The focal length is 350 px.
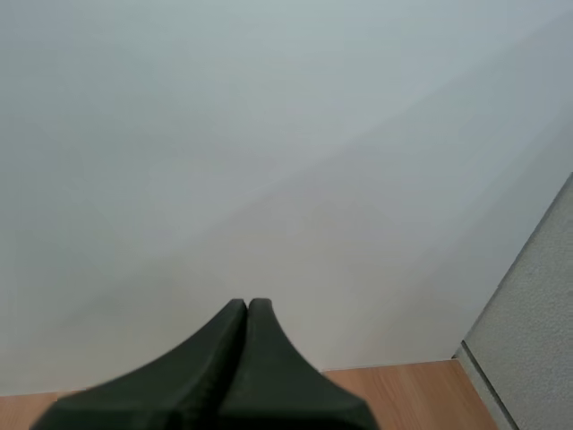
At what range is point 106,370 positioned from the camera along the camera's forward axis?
1.688 ft

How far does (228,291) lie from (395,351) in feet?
1.08

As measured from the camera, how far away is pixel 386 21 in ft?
0.92

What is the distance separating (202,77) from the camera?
11.24 inches

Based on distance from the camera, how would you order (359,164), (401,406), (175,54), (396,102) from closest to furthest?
(175,54) < (396,102) < (359,164) < (401,406)

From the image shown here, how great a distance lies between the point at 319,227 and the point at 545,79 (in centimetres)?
26.8

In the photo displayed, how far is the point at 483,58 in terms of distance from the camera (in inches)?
12.23

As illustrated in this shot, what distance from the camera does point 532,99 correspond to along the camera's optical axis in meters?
0.34

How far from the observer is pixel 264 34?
0.895ft

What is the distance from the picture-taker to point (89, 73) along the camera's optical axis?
272mm

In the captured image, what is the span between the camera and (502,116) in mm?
350

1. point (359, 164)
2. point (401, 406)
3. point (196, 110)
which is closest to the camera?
point (196, 110)

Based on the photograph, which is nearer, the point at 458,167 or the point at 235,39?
the point at 235,39

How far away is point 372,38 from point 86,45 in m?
0.23

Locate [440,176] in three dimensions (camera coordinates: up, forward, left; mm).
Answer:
(46, 385, -168)

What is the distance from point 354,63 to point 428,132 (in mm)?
109

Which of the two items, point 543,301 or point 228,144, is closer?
point 228,144

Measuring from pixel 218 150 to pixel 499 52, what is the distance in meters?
0.27

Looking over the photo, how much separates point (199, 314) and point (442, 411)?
42.2 cm

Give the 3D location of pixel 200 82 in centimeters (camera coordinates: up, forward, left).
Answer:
(11.3, 28.8, 7.4)

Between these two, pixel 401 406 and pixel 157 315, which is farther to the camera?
pixel 401 406

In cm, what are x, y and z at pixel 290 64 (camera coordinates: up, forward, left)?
(12.9, 28.9, -0.1)

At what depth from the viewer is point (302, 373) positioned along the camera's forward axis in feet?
0.22
